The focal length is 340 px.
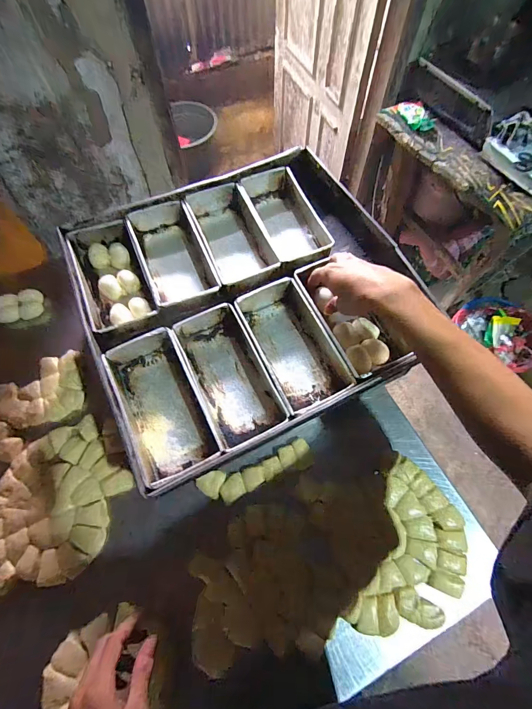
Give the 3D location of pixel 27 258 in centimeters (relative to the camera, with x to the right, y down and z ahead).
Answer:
(-55.0, -22.1, 77.6)

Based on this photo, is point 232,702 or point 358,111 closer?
point 232,702

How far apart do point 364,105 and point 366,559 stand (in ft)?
5.068

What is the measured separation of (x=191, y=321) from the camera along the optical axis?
0.513m

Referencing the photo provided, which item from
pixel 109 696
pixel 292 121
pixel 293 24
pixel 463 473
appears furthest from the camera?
pixel 292 121

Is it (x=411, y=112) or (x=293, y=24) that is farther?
(x=293, y=24)

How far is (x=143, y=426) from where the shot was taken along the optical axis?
468 millimetres

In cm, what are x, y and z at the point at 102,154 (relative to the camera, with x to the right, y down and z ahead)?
(-46.4, -56.6, 95.4)

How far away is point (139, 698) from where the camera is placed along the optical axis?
1.111 feet

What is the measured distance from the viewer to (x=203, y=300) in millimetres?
519

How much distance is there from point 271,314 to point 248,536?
1.113 feet

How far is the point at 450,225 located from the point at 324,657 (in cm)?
154.6

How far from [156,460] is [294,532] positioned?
0.766 ft

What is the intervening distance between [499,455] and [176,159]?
1.156m

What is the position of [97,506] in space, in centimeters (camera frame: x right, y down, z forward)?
(-26.0, 23.4, 51.9)

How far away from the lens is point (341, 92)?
1.387m

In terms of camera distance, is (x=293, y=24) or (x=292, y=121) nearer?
(x=293, y=24)

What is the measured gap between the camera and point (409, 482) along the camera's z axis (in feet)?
1.719

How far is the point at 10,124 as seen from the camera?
0.804m

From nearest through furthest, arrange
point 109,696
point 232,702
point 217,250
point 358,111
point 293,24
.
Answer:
point 109,696 → point 232,702 → point 217,250 → point 358,111 → point 293,24

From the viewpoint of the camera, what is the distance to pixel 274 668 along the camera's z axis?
44.5cm

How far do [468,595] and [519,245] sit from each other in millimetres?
1162

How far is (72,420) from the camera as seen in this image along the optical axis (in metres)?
0.590
